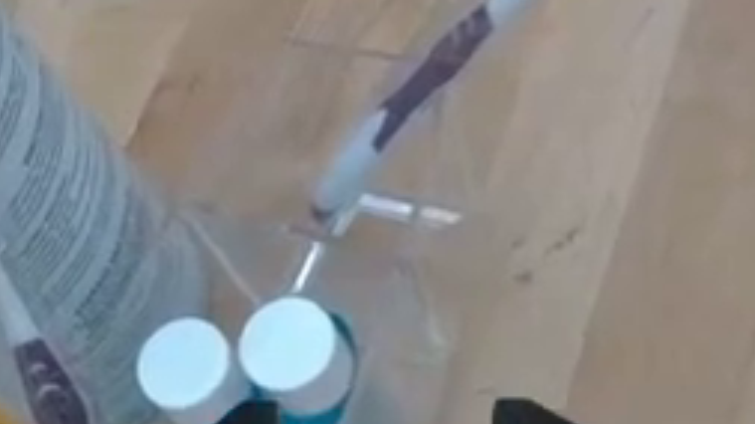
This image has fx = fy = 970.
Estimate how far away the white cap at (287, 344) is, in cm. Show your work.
Real span ≈ 2.9 cm
Edge pixels: (256, 313), (345, 402)
Span in the image = √((345 − 256)² + (402 − 313)²) = 126 px
Depth = focal length × real span / span in the image = 970 × 2.9 / 126 = 22.3 cm
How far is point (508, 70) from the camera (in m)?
0.343
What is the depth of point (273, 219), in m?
0.345
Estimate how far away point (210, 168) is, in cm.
36.3
